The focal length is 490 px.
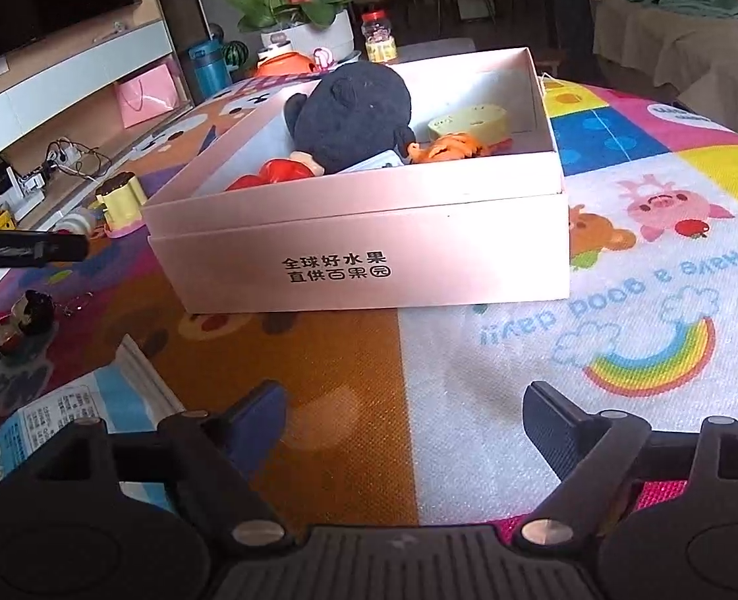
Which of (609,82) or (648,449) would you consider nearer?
(648,449)

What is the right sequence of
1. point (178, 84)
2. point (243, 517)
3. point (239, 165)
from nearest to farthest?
point (243, 517), point (239, 165), point (178, 84)

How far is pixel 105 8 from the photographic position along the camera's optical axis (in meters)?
1.837

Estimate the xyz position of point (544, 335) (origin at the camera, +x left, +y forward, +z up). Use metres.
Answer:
(-0.069, 0.187, -0.015)

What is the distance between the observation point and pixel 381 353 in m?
0.205

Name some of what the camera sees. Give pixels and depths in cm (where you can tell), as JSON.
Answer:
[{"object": "small dark-haired figurine", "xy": [17, 325], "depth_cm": 27.7}, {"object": "blue-and-white packet", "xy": [66, 414]}, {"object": "pink box", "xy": [383, 249], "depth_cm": 20.2}, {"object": "dark plush toy", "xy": [357, 114], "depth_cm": 29.7}]

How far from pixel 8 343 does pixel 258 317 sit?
201 millimetres

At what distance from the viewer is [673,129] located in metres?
0.289

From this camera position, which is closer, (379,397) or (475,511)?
(475,511)

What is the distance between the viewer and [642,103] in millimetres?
338

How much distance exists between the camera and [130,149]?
202.9 centimetres

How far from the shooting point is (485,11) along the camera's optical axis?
132.17 inches

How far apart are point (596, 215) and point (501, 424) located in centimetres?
13.5

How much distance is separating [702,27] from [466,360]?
116.5cm

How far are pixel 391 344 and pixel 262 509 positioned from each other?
14.5cm

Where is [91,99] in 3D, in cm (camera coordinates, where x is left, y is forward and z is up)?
(140.6, 202.9, 96.7)

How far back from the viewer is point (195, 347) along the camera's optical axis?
24.0 centimetres

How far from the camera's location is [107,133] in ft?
7.123
